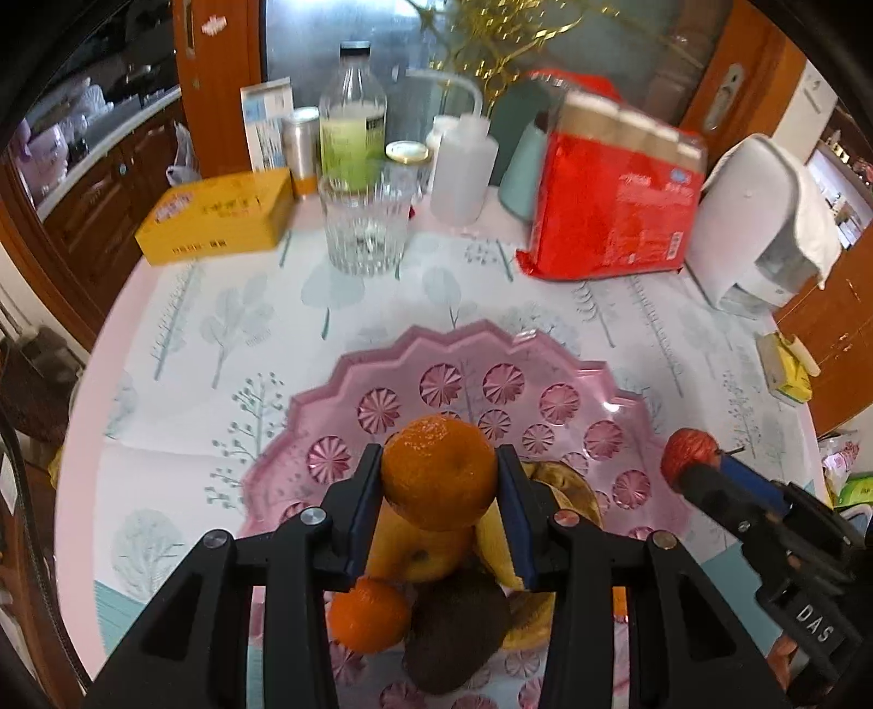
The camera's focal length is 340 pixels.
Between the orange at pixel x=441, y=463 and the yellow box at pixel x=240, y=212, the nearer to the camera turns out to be the orange.
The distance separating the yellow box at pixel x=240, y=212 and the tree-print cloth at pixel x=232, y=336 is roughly 5 inches.
